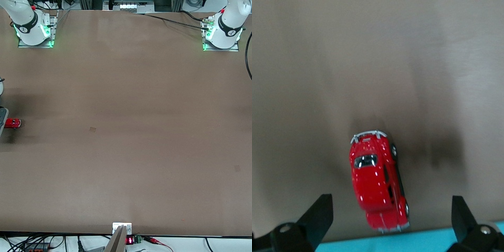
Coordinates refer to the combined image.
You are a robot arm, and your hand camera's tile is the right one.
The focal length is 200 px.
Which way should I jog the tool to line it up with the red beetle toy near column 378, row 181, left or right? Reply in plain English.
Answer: To reach the red beetle toy near column 378, row 181, the hand has to go left.
